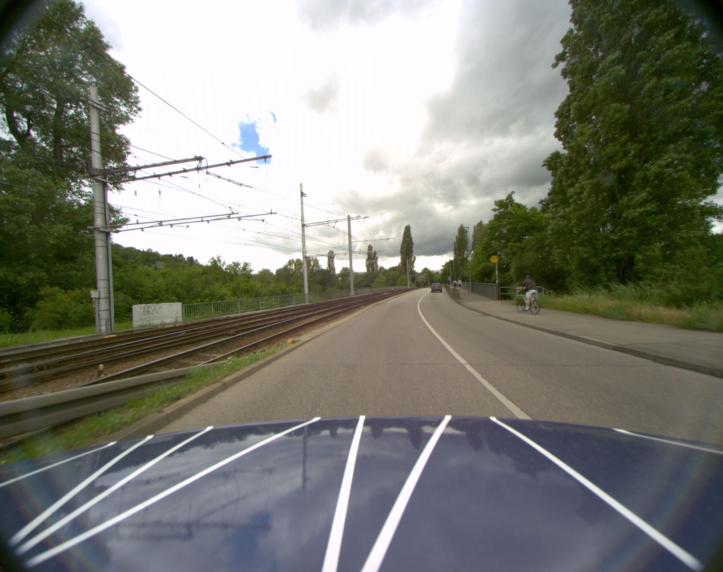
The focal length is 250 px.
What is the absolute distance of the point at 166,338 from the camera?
10219mm

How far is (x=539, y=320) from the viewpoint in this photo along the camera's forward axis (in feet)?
34.4

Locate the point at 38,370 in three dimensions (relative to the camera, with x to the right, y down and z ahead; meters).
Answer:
(-8.44, 2.12, 6.60)

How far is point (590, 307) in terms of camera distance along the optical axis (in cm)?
1085

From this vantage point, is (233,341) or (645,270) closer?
(233,341)

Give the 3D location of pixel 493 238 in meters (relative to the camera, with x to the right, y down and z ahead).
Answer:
(14.86, -5.68, 28.95)

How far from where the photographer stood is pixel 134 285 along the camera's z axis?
60.8ft

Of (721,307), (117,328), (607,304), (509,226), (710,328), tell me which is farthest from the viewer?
(509,226)

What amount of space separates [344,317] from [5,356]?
12711 millimetres

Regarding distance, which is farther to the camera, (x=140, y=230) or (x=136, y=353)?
(x=140, y=230)

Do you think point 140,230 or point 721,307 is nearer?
point 721,307

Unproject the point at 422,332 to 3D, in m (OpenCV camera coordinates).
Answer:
(2.11, 1.54, 8.97)

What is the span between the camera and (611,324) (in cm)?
867

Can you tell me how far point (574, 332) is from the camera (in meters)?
7.92

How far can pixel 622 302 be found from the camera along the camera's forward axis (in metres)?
9.76

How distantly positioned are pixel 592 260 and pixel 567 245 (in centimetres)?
239

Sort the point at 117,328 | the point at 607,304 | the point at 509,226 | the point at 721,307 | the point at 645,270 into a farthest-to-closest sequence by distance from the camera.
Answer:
1. the point at 509,226
2. the point at 117,328
3. the point at 645,270
4. the point at 607,304
5. the point at 721,307

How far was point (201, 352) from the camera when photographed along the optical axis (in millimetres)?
7837

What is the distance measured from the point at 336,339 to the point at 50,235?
814 inches

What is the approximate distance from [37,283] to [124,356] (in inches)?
614

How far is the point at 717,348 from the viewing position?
5558 mm

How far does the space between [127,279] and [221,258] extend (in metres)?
16.2

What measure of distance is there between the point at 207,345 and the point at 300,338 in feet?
11.0
